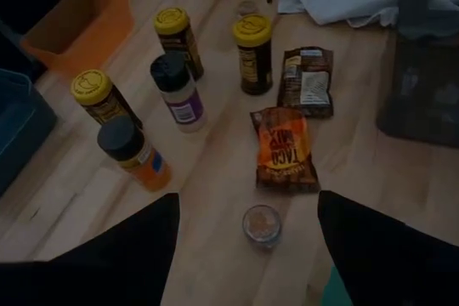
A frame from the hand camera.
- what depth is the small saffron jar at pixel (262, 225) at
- About 27.4 centimeters from the camera.
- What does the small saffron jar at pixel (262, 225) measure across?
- Probably around 3.9 centimeters.
